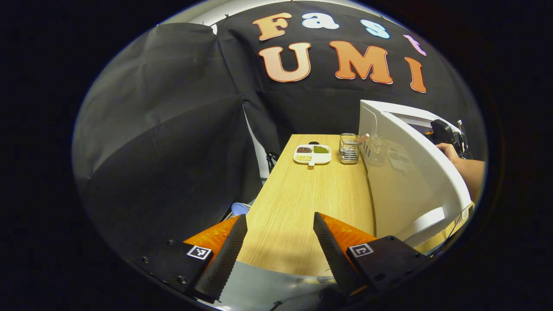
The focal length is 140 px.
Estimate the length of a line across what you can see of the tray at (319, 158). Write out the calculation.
Real size ≈ 16.8 cm
Edge pixels: (294, 155), (331, 156)
Apparent size = √((331 - 294)² + (156 - 155)²) = 37 px
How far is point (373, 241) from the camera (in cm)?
6.1
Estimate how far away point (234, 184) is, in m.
0.899
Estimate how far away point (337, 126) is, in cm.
82.4
